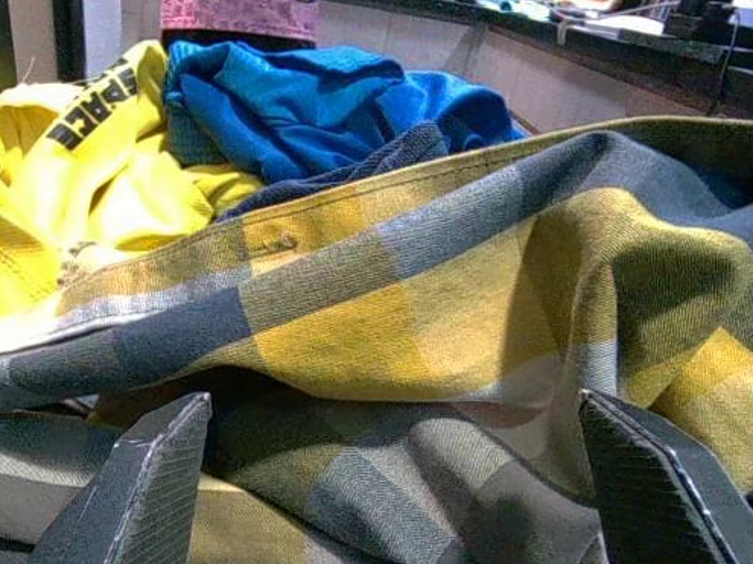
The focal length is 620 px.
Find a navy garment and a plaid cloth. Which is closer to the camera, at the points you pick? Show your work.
Navy garment: pixel (294, 116), depth ~ 33.5 cm
Plaid cloth: pixel (432, 307), depth ~ 14.0 cm
Comparison: 14.0 < 33.5
Closer to the camera: plaid cloth
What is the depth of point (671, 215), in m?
0.124
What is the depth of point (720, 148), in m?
0.137
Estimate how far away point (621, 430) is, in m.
0.091
